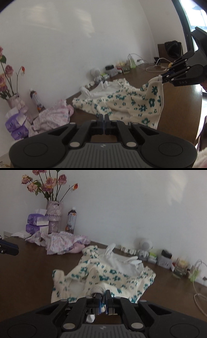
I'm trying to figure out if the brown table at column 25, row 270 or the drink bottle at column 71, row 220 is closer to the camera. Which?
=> brown table
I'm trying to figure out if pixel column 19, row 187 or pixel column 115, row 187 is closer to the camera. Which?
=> pixel column 115, row 187
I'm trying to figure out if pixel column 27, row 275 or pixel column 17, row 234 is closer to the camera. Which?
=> pixel column 27, row 275
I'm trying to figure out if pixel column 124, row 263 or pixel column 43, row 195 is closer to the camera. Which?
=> pixel column 124, row 263
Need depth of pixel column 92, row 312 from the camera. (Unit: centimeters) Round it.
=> 9
